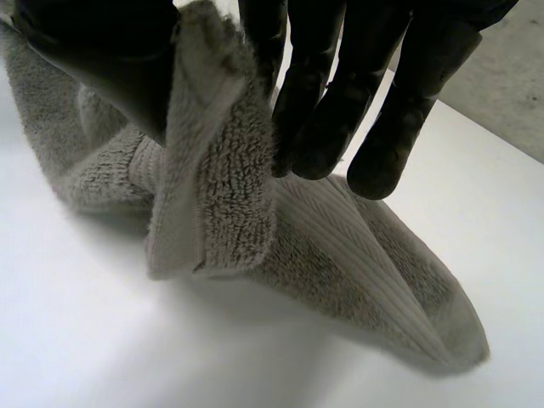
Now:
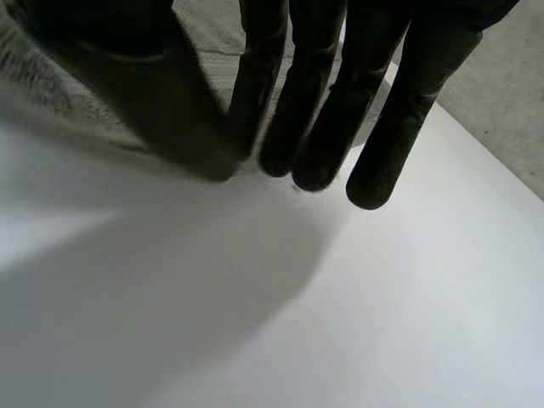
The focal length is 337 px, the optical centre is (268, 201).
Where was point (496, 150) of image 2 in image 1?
out of view
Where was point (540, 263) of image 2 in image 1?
out of view
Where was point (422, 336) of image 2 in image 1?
out of view
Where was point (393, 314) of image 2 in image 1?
out of view
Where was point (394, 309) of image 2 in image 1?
out of view
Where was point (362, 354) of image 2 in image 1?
out of view
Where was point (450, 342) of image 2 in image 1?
out of view
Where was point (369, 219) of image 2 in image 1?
[504, 333]
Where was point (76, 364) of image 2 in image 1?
out of view
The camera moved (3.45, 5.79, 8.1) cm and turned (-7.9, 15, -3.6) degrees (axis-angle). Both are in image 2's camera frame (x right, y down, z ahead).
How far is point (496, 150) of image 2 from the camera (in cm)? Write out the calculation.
In image 1: out of view, so can't triangulate
Estimated depth ≈ 54.7 cm
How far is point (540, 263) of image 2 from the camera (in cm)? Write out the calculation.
In image 1: out of view, so can't triangulate
Estimated depth ≈ 34.0 cm
